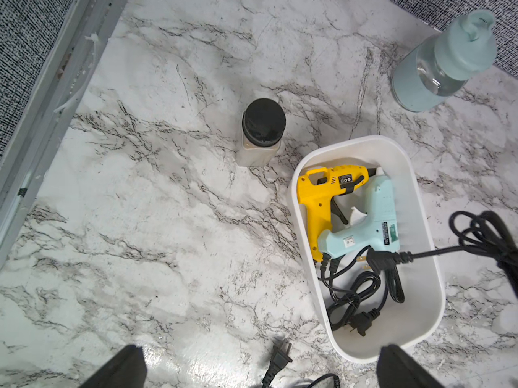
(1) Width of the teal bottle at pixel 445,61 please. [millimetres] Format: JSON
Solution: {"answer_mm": 72}
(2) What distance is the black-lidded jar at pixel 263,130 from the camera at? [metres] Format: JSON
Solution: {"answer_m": 0.249}
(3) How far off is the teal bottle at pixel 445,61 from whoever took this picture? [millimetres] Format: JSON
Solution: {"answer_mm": 308}
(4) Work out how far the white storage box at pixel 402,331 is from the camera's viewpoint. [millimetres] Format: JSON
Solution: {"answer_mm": 338}
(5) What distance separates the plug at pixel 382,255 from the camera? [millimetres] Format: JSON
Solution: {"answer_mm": 323}
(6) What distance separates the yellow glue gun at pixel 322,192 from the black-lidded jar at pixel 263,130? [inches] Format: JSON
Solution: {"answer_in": 4.8}
